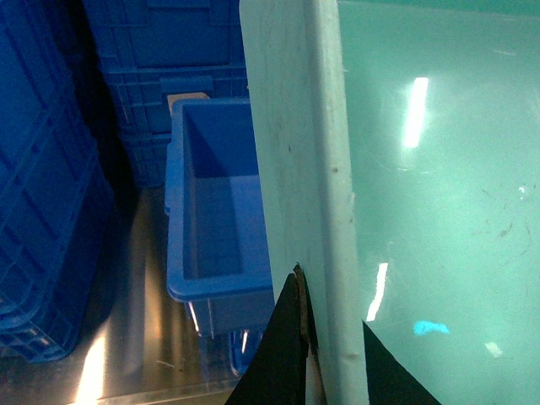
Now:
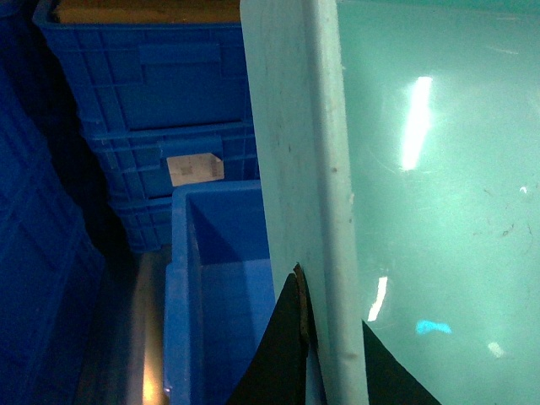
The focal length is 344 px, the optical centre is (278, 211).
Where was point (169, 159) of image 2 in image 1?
[169, 96]
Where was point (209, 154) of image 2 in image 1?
[202, 94]
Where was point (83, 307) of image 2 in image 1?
[96, 224]
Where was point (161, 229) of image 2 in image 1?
[162, 164]
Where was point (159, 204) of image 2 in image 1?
[160, 139]
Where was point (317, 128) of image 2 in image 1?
on the gripper
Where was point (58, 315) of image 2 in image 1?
[77, 219]
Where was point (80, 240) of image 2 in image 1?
[94, 166]
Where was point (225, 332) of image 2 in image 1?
[212, 228]
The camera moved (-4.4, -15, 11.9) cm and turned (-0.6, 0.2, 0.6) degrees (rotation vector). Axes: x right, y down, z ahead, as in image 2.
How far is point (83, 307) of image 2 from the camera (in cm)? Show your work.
Same point in image 1: (96, 224)
Lens distortion: small
Without the rotation = (96, 224) rotated by (0.6, -0.2, -0.6) degrees = (95, 222)
Disparity in y = 222 - 307 = -85 px
Pixels from centre = 222 - 211 = 11 px
Depth = (focal length · move down - pixels from centre · move ahead) / disparity = (344 · (-15) - 11 · 11.9) / (-85) = (-5160 - 130.9) / (-85) = -5290.9 / (-85) = 62.2 cm
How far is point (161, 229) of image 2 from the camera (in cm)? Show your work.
Same point in image 1: (162, 164)
Lens distortion: small
Without the rotation = (162, 164) rotated by (0.6, -0.2, -0.6) degrees = (160, 161)
Disparity in y = 161 - 229 = -68 px
Pixels from centre = 161 - 211 = -50 px
Depth = (focal length · move down - pixels from centre · move ahead) / disparity = (344 · (-15) - (-50) · 11.9) / (-68) = (-5160 - (-595)) / (-68) = -4565 / (-68) = 67.1 cm
